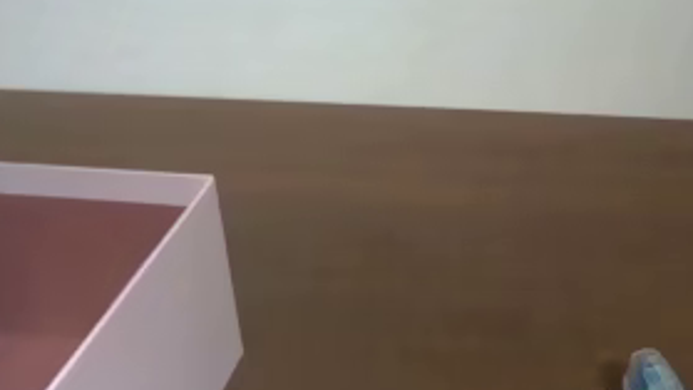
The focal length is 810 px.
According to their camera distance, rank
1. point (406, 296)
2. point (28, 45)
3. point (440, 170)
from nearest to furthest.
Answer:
point (406, 296), point (440, 170), point (28, 45)

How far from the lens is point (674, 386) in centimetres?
30.7

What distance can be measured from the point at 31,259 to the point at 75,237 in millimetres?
27

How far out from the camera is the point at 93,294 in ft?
1.257

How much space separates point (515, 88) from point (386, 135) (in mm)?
107

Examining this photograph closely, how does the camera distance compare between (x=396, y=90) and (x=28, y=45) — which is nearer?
(x=396, y=90)

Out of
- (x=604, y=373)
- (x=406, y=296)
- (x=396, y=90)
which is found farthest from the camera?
(x=396, y=90)

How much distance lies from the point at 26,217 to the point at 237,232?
0.140m

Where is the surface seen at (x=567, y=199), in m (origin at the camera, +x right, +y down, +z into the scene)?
(0.140, 0.003, 0.494)

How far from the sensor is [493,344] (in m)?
0.379

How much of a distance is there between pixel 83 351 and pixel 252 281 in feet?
0.630

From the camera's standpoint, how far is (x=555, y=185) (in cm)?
51.2

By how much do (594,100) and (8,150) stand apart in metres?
0.420

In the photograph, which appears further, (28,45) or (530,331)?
(28,45)

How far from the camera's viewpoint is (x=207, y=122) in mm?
628

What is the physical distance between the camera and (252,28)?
0.631 m

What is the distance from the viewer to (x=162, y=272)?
30.0 cm

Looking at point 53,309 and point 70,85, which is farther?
point 70,85

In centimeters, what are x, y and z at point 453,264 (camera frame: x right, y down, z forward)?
(6.0, 3.8, 44.2)

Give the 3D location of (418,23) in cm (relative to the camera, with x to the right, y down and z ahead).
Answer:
(5.6, -12.8, 60.0)

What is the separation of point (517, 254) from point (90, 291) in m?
0.216

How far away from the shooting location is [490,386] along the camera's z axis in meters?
0.355

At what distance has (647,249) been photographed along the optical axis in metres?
0.440
